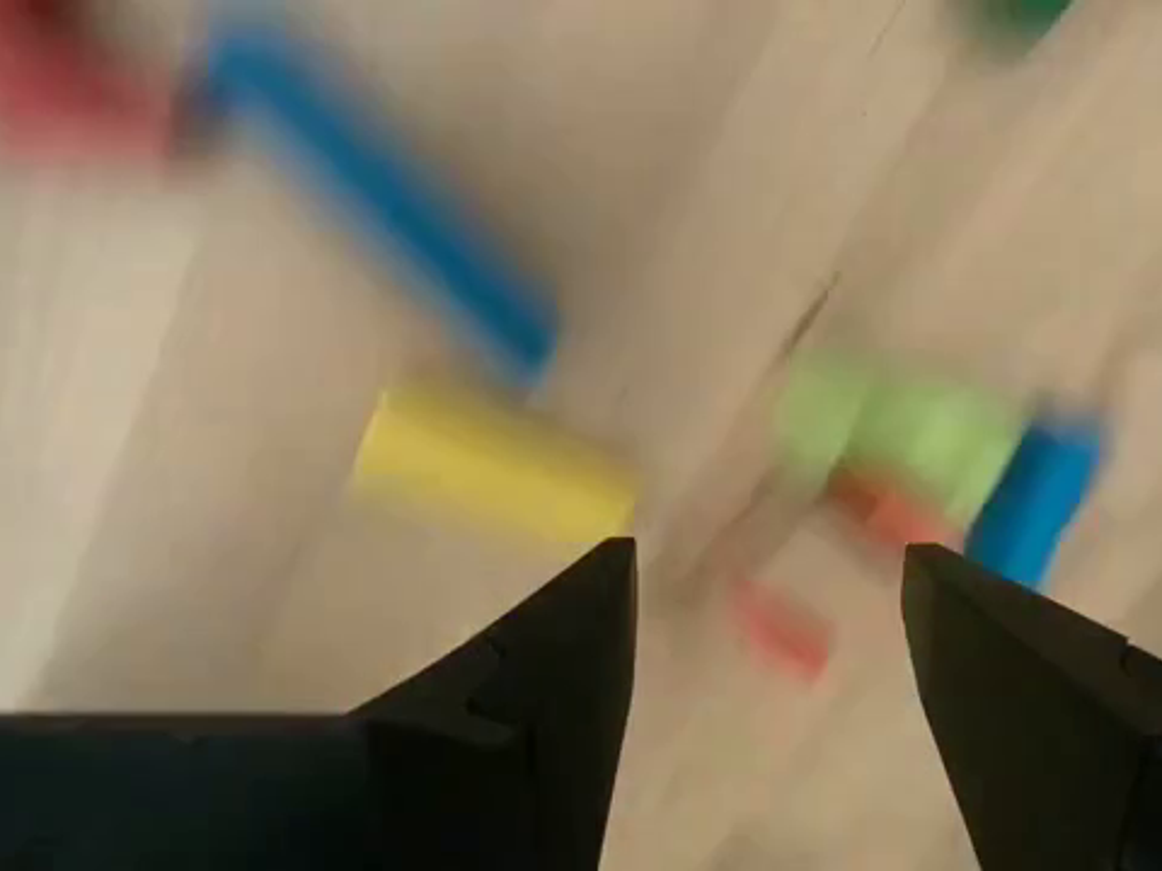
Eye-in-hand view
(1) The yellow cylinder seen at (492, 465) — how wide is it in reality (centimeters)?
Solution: 3.4 cm
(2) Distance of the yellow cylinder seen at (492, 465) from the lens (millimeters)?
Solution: 203 mm
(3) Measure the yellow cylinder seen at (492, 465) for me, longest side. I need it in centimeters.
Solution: 7.2 cm
